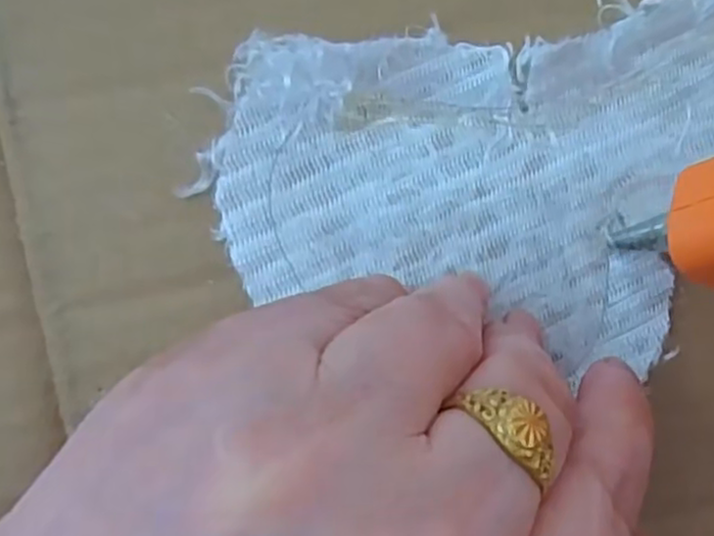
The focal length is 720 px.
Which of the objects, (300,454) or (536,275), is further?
(536,275)

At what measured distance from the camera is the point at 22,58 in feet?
0.580

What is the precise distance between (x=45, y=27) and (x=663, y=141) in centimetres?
13.9

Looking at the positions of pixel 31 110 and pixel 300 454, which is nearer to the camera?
pixel 300 454

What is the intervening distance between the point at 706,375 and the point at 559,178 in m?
0.059

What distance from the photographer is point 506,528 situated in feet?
0.309

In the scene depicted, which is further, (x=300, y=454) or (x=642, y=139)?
(x=642, y=139)

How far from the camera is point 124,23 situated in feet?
0.572

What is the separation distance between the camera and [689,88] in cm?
15.9

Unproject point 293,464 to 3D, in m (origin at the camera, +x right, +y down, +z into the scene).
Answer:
(-0.007, 0.023, 0.088)

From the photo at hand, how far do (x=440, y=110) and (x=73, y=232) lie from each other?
84 millimetres

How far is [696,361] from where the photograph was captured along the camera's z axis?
0.521 ft

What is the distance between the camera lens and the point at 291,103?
0.164 m

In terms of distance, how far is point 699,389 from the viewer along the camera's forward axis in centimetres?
15.8

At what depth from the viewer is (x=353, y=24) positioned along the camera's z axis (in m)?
0.172

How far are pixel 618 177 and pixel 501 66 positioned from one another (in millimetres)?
37

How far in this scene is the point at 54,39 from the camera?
17.6cm

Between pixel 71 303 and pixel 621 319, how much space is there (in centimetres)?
12.1

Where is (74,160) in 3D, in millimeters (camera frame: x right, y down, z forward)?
(-58, -23, 172)

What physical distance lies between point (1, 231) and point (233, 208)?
5.1cm

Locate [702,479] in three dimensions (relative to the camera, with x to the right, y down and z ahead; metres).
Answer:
(0.081, 0.050, 0.156)
